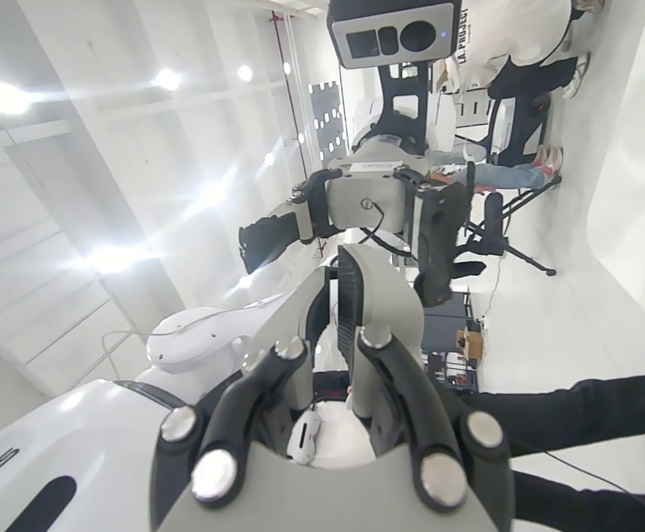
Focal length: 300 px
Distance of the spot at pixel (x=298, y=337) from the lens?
0.3 feet
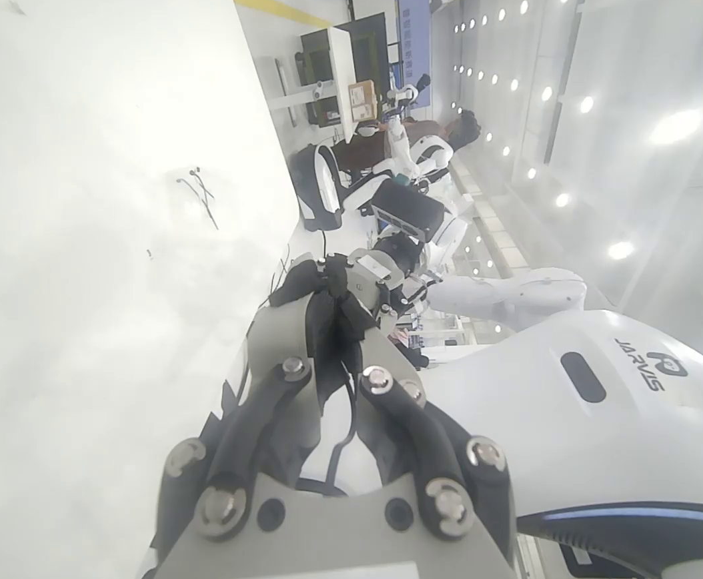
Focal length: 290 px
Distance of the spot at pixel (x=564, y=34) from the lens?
15.0 feet
